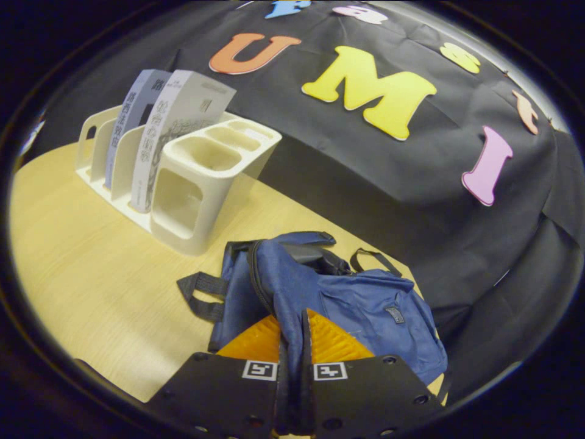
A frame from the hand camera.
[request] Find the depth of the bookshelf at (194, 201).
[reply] From the viewpoint of this photo, the bookshelf at (194, 201) is 23.6 cm away.
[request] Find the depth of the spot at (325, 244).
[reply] From the viewpoint of this photo, the spot at (325, 244) is 47.1 cm away.
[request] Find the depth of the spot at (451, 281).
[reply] From the viewpoint of this photo, the spot at (451, 281) is 55.8 cm away.
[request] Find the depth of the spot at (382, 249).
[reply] From the viewpoint of this photo, the spot at (382, 249) is 62.5 cm away.
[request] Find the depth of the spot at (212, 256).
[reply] From the viewpoint of this photo, the spot at (212, 256) is 27.6 cm away.
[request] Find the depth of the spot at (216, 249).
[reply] From the viewpoint of this photo, the spot at (216, 249) is 29.5 cm away.
